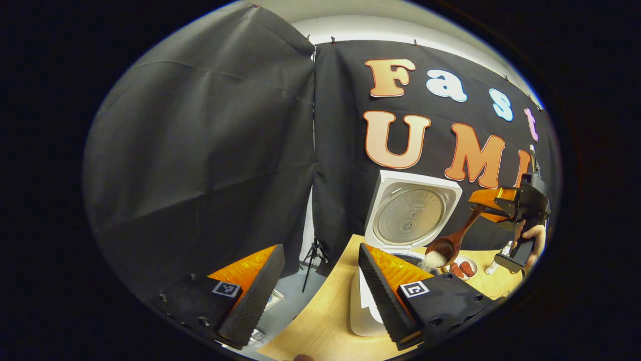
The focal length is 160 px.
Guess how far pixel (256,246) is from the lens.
617 mm

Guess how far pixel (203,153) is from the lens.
361 mm

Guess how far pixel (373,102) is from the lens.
719 mm

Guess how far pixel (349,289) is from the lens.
396 mm

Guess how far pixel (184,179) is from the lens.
320 mm

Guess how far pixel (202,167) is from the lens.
368 mm

